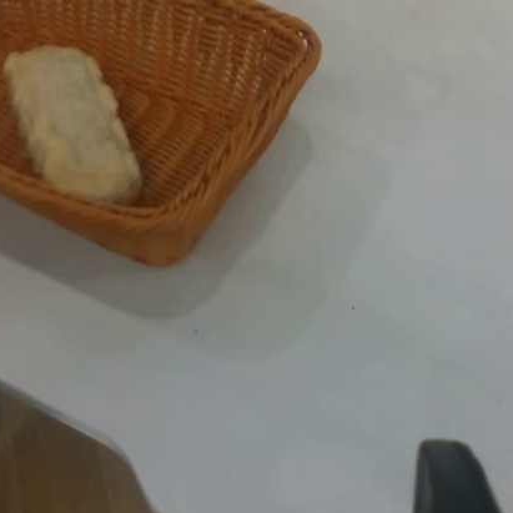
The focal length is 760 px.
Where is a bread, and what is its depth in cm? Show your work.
Pixel: (73, 122)
Edges: (25, 143), (117, 112)
Apparent span = √((117 - 25)² + (143 - 112)²) = 97 px
Actual span ≈ 6.3 cm
Depth = focal length × actual span / apparent span = 760 × 6.3 / 97 = 49.4 cm
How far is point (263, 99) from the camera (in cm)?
45.4
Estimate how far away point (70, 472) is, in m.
1.236
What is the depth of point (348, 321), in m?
0.482
